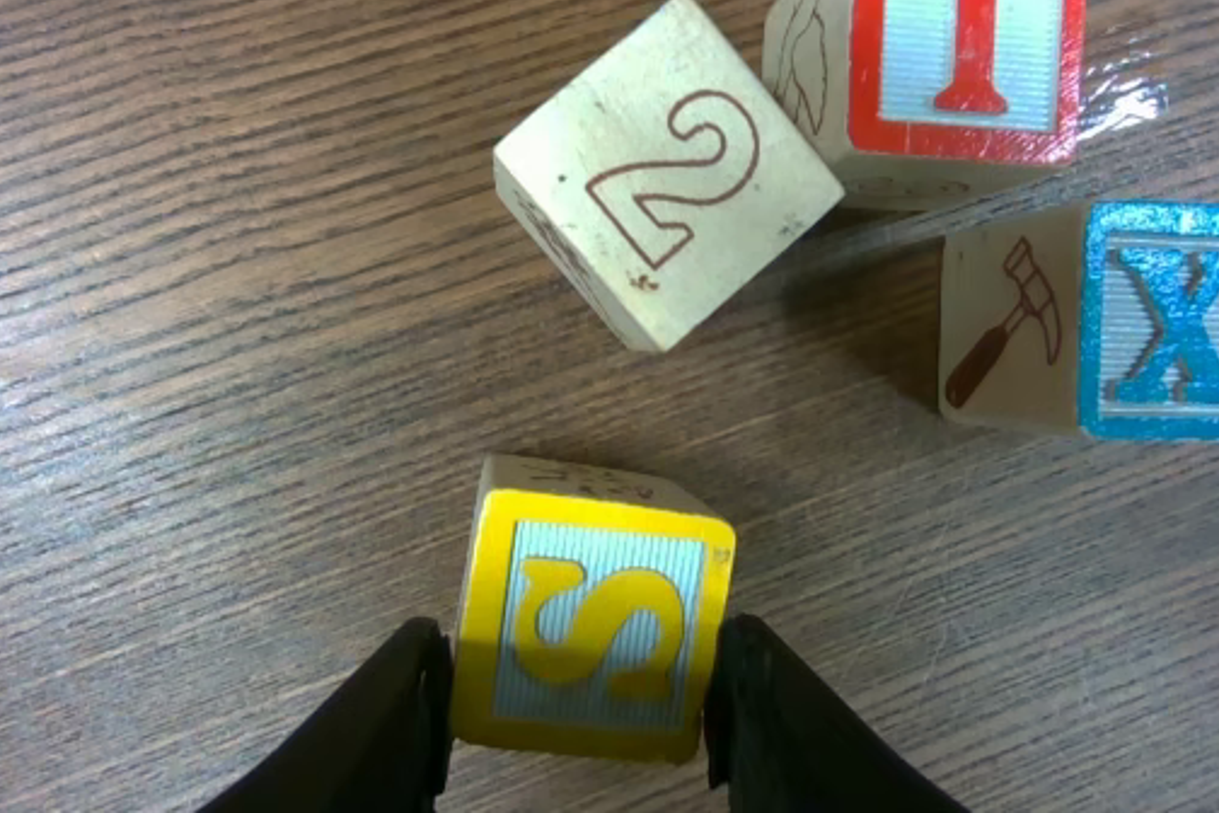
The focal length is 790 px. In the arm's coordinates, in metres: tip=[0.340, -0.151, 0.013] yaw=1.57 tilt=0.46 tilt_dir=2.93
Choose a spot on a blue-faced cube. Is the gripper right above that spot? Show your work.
Blue-faced cube: pixel (1116, 301)
Going straight down, the gripper lands at: (584, 657)
Error right in the picture ≈ 0.064 m
Error up in the picture ≈ 0.044 m
Picture right, in the arm's axes = (cos(yaw), sin(yaw)) = (cos(1.57), sin(1.57)) = (0.001, 1.000)
Picture up, in the arm's axes = (-sin(yaw), cos(yaw)) = (-1.000, 0.001)
Move = error right × picture right + error up × picture up = 0.064 × (0.001, 1.000) + 0.044 × (-1.000, 0.001) = (-0.044, 0.064) m
Target = tip + move = (0.340, -0.151) + (-0.044, 0.064) = (0.296, -0.087) m
Length of the move = √((-0.044)² + 0.064²) = 0.078 m
Lined up (within 0.02 m)? 0.078 ≥ 0.02, so no
